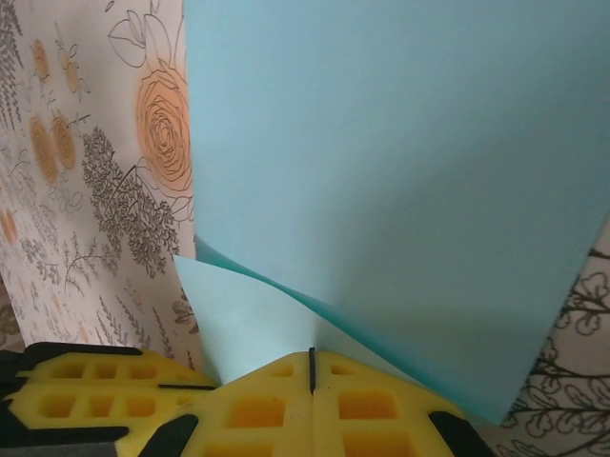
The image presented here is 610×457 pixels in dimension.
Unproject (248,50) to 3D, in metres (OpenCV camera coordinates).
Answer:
(-0.014, -0.042, 0.087)

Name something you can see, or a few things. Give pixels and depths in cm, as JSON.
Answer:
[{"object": "paper", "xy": [381, 142], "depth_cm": 7.1}]

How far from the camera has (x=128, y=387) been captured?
0.416 ft

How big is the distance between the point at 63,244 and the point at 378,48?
0.819 feet

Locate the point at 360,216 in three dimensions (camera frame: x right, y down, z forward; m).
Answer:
(0.011, -0.002, 0.078)

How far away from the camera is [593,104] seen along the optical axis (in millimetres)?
49

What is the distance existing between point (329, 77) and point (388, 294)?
46 millimetres

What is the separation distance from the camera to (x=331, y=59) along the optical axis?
0.240 feet

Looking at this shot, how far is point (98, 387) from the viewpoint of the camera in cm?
12.3

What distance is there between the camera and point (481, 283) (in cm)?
6.4

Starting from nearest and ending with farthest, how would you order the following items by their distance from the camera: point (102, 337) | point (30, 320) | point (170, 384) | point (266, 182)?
point (266, 182) → point (170, 384) → point (102, 337) → point (30, 320)

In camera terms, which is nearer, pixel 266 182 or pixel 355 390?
pixel 355 390

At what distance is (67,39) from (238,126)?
11.5 centimetres

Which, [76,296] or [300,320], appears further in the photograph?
[76,296]

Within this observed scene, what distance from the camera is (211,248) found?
119mm

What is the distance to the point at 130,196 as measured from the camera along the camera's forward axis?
152 millimetres

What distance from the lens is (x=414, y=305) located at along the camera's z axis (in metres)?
0.075

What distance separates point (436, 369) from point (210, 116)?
85 mm
